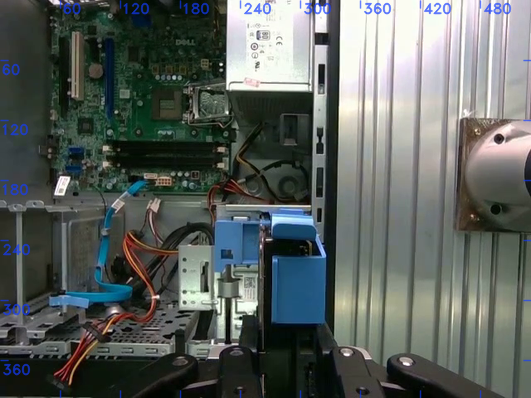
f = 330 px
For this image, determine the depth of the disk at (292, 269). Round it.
12 cm
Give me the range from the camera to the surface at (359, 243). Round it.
46 cm
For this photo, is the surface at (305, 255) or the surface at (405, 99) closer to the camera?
The surface at (305, 255)
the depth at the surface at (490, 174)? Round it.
42 cm
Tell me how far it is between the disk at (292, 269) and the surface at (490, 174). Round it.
41 cm
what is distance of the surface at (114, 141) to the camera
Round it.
42 cm
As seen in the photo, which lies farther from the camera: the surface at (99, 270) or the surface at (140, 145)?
The surface at (140, 145)
